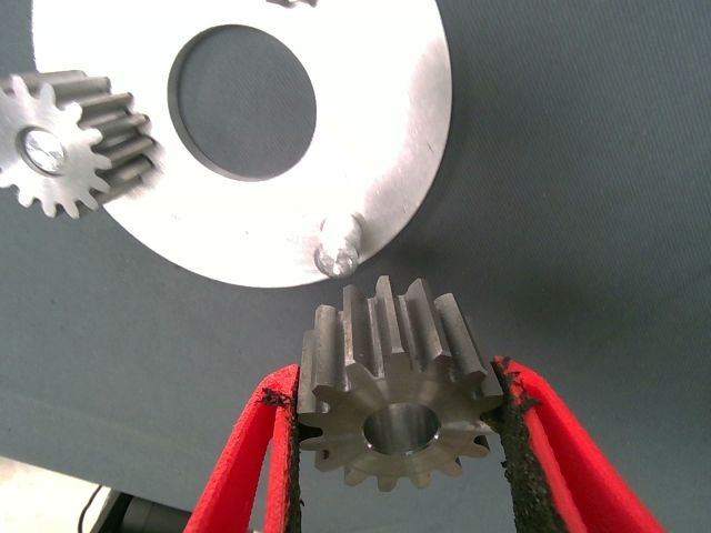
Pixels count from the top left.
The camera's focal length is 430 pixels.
what is distance of the surface at (522,511) to the camera
I need it in centimetres. A rough figure will do. About 7 cm
What's the distance to the surface at (626,94) from the camera position? I need it in centimetres. A rough figure will do. About 14 cm
Is the surface at (599,360) nearer the camera than the surface at (518,126), or is it the reverse? The surface at (518,126)
Guess how far the surface at (256,423) is from the lens. I need it in centimetres. A rough figure will do. About 8 cm
The surface at (640,109) — depth? I need it in centimetres. A rough figure will do. About 14 cm
Determine the distance from the surface at (626,94) to the surface at (599,360). I need it in centimetres. A rough figure will do. About 11 cm
The surface at (518,126) is how far from the surface at (640,109)? I need it in centimetres. A rough figure will do. About 4 cm
